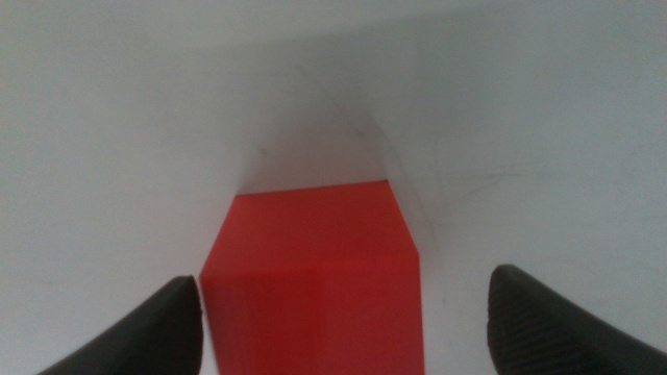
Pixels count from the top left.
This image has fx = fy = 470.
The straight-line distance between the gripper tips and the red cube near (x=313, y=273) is 2.0 centimeters.
